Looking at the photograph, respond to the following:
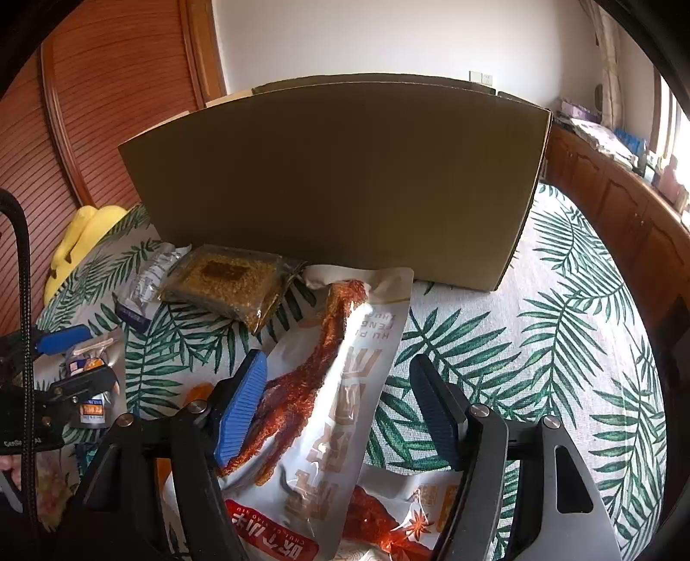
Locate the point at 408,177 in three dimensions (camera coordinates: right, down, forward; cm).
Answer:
(3.4, -5.3, 11.9)

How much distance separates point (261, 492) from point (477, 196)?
156 millimetres

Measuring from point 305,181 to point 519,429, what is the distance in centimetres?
14.9

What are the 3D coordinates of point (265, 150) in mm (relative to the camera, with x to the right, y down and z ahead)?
(-39, -73, 127)

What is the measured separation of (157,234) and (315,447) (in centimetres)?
29.8

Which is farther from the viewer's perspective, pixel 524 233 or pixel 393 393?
pixel 524 233

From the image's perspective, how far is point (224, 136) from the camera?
124 mm

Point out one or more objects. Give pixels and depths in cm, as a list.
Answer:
- brown cardboard box (345, 181): 13.1 cm
- long white chicken-foot packet (345, 367): 10.4 cm

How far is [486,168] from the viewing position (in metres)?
0.102

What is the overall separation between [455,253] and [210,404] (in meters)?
0.144

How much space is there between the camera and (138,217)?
0.310 meters

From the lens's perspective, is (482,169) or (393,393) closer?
(482,169)

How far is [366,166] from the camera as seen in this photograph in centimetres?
12.1

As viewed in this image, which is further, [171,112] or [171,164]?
[171,112]

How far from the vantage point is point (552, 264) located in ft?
0.565

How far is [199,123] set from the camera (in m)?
0.119

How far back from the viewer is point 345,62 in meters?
1.348

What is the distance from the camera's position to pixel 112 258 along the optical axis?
24.3 centimetres
